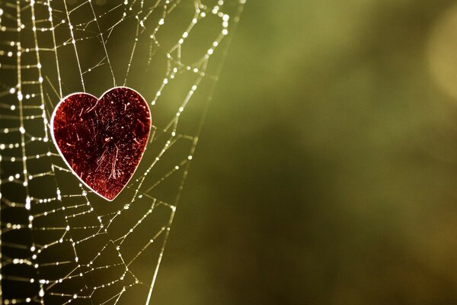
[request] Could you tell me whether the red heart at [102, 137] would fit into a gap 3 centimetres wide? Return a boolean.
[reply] True
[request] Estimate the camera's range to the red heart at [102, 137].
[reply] 0.116 metres.
